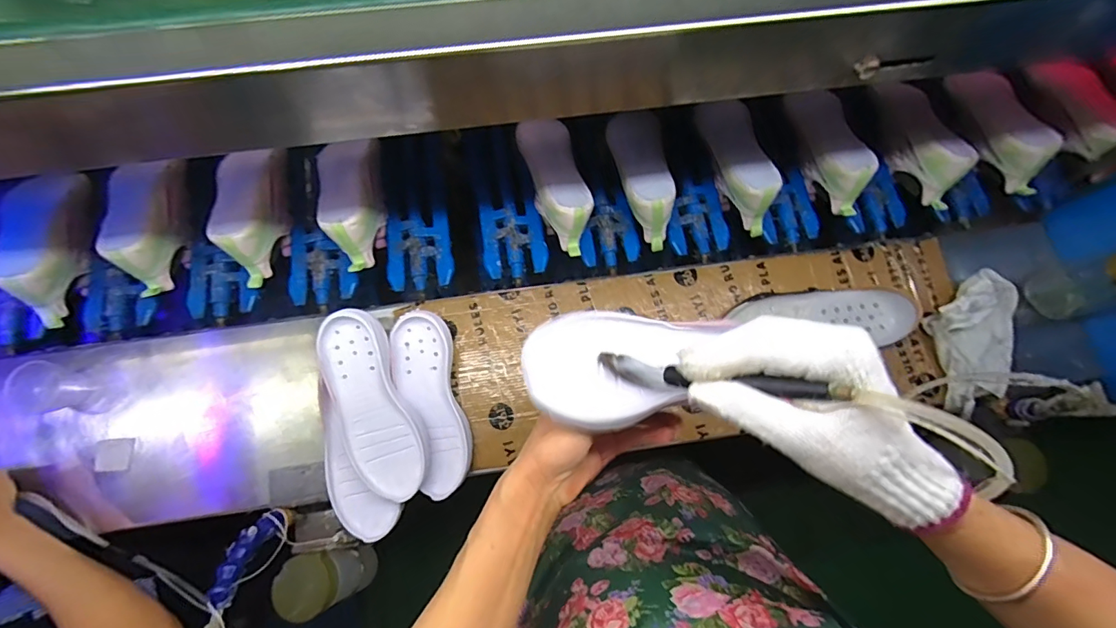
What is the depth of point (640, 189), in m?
0.647
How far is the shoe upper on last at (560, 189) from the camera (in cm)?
67.5
